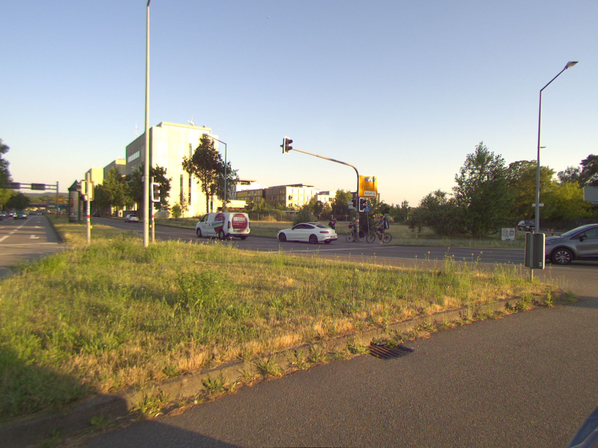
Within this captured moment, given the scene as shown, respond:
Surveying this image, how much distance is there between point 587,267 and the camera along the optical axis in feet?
39.9

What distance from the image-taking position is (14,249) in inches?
657

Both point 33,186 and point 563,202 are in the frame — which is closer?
point 563,202

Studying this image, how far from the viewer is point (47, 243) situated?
65.3ft

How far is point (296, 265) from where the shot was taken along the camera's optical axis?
9828 mm

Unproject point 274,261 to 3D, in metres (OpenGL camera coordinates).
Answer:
(-0.59, -0.89, -9.25)

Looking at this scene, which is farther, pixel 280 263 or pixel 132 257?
pixel 132 257

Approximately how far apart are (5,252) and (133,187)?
220 ft

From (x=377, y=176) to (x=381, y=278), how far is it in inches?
787

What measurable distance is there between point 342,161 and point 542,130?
12471 millimetres

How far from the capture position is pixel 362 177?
25991 mm

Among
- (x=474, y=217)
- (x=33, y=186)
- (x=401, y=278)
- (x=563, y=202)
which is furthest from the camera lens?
(x=33, y=186)

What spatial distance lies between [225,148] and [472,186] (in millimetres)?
25881

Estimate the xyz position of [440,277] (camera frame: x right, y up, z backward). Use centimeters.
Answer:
(307, -112, -795)

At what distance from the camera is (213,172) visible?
44.7 m

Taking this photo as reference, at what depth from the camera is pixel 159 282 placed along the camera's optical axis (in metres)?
7.18

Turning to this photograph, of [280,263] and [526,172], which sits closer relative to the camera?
[280,263]

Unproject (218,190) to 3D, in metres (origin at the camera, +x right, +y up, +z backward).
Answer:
(-9.34, 3.75, -43.32)

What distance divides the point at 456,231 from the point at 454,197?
9.34ft

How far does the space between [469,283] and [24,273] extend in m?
9.35

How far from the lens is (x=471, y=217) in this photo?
30.3 m

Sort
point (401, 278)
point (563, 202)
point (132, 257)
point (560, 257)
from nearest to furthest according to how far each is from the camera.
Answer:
1. point (401, 278)
2. point (132, 257)
3. point (560, 257)
4. point (563, 202)

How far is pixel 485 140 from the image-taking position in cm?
3011
